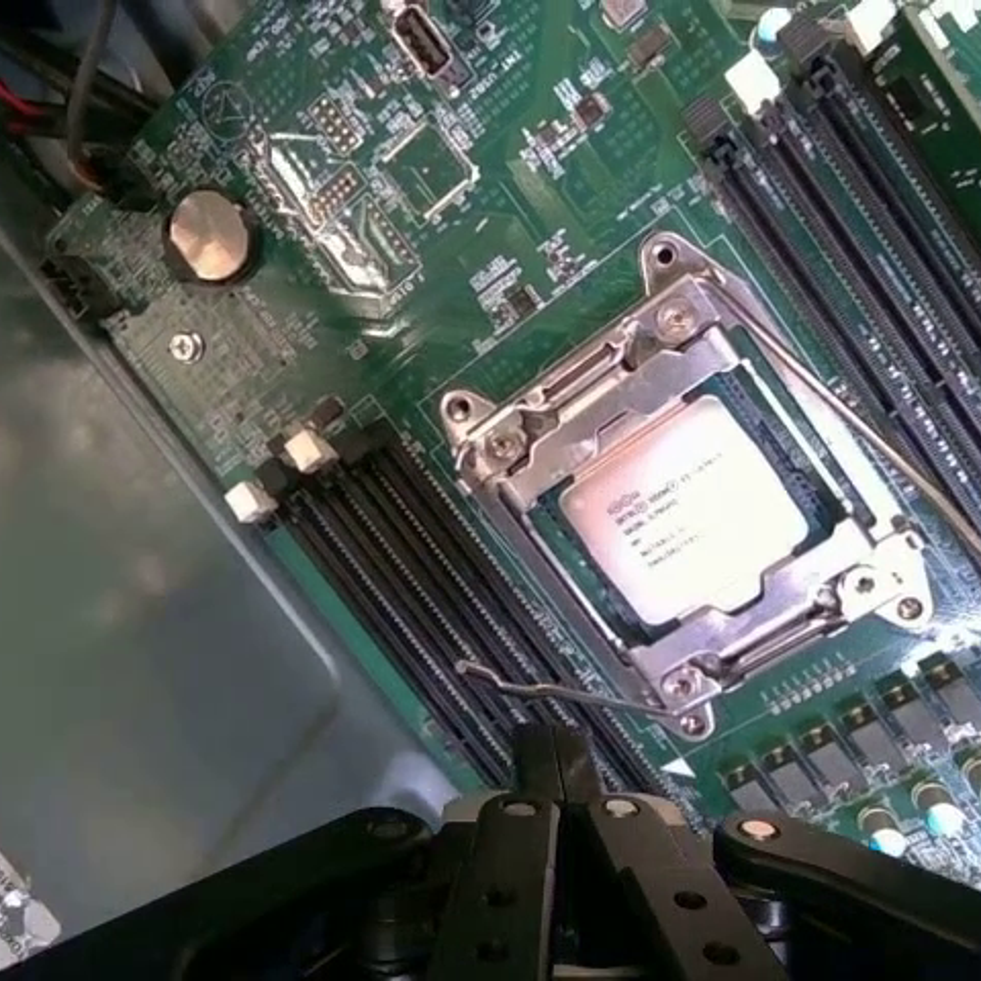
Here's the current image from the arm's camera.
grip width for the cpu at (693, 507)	43 mm.
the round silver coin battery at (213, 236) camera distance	186 mm.
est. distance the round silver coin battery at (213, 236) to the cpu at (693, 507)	126 mm.
